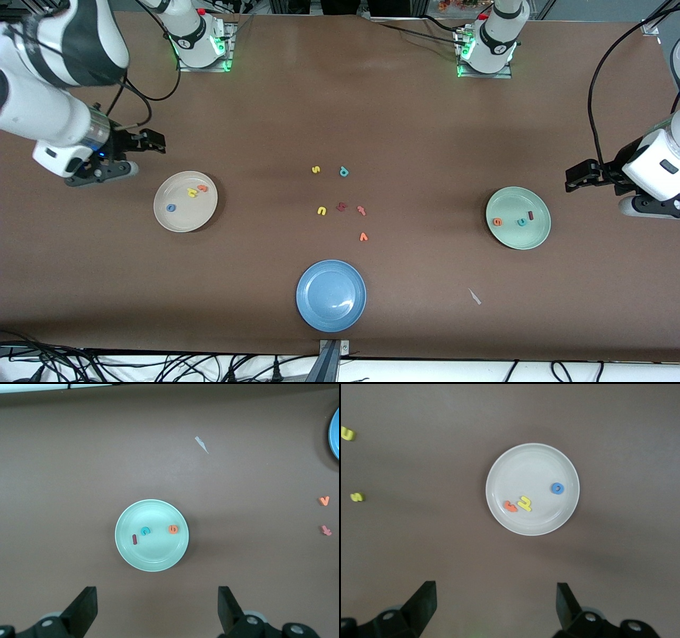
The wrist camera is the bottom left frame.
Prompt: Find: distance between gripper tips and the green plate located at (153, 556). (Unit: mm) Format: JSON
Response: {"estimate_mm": 417}

